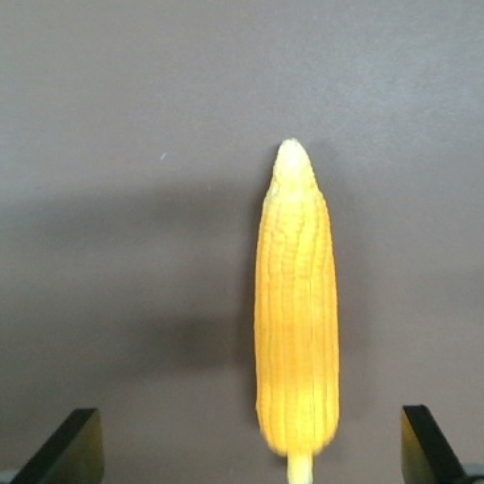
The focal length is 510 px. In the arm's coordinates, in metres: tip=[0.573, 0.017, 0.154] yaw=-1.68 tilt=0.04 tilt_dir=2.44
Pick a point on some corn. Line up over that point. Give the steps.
Corn: pixel (297, 336)
Going straight down, the gripper lands at: (269, 309)
Offset right in the image: about 0.015 m
Offset up in the image: about -0.014 m
Image right, in the arm's axes = (cos(yaw), sin(yaw)) = (cos(-1.68), sin(-1.68)) = (-0.109, -0.994)
Image up, in the arm's axes = (-sin(yaw), cos(yaw)) = (0.994, -0.109)
Move = offset right * image right + offset up * image up = 0.015 * (-0.109, -0.994) + (-0.014) * (0.994, -0.109) = (-0.016, -0.013) m
Target = tip + move = (0.573, 0.017) + (-0.016, -0.013) = (0.557, 0.004) m
Length of the move = sqrt((-0.016)^2 + (-0.013)^2) = 0.021 m
Lined up to begin with (within 0.02 m)? 0.021 >= 0.02, so no
